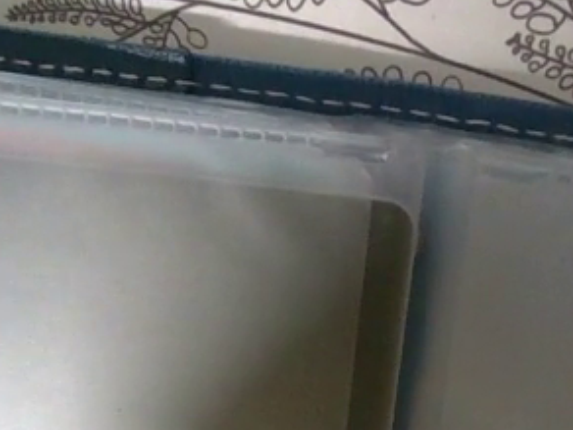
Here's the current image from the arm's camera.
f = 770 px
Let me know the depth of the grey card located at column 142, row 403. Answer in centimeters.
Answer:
8.5
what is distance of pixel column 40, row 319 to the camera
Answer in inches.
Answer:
3.4
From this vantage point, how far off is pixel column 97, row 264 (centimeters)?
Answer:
8.2
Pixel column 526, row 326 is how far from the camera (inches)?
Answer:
2.9
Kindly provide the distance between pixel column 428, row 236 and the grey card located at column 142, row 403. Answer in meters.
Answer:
0.037
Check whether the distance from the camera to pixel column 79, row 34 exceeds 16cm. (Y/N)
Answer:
N
